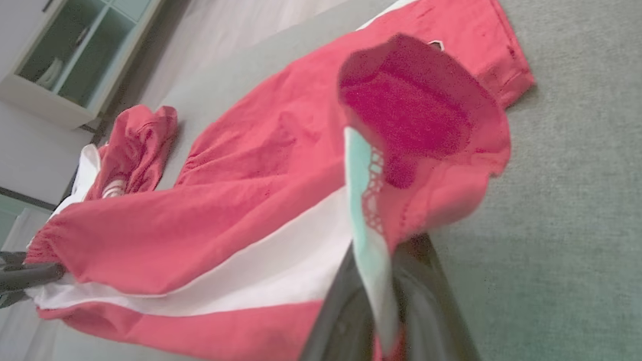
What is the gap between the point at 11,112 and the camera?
203.1cm

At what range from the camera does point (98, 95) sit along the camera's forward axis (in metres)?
2.035

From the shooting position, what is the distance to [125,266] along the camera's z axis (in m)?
0.241

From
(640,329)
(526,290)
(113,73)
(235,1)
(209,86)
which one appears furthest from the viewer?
(113,73)

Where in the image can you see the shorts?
(264,215)

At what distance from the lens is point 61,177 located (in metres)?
2.164

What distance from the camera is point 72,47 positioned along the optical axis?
2029mm

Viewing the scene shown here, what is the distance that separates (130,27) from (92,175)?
6.232ft

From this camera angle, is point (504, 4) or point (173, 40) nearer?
point (504, 4)

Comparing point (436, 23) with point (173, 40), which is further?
point (173, 40)

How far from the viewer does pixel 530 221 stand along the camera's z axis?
0.167 m

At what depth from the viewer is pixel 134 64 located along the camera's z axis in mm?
2426

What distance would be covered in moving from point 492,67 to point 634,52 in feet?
0.230

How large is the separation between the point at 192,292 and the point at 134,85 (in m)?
2.439

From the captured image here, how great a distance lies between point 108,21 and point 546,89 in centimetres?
236.8

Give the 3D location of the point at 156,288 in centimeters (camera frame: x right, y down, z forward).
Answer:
(-8.4, 5.6, 21.1)

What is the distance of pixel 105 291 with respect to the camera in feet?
0.774

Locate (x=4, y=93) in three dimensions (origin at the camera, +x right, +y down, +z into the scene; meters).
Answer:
(-1.431, -0.396, 1.932)
